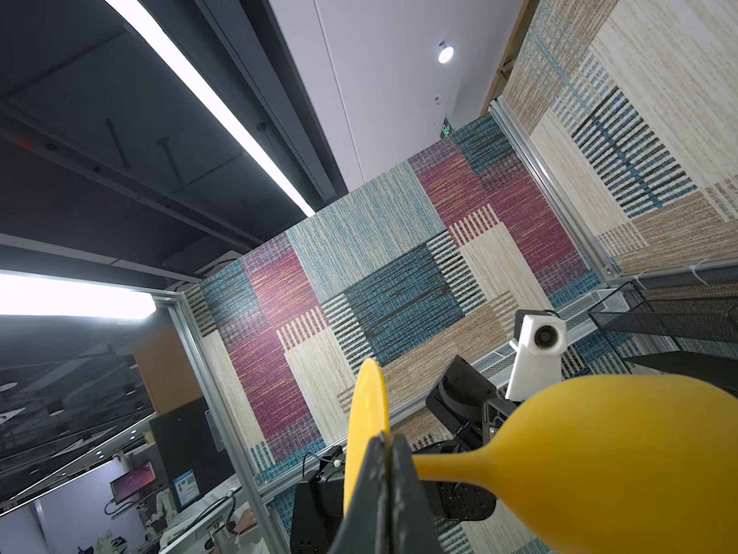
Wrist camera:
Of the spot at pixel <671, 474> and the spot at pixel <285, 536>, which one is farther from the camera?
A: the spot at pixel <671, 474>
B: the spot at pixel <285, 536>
B
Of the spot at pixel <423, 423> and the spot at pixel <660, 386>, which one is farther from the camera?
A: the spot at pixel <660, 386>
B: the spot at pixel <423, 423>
B
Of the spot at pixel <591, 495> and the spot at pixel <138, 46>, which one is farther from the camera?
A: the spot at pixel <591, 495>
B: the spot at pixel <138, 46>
B
